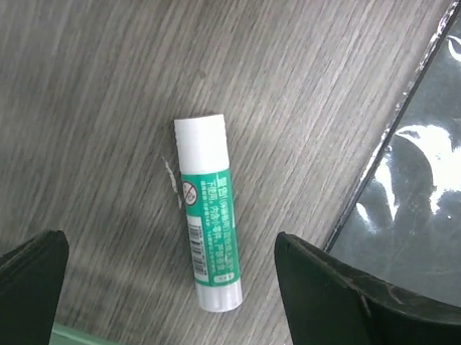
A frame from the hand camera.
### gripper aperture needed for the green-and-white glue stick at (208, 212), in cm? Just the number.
1.9

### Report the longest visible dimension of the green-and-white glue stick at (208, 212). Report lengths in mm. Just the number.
80

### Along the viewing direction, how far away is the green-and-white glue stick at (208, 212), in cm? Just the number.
15.4

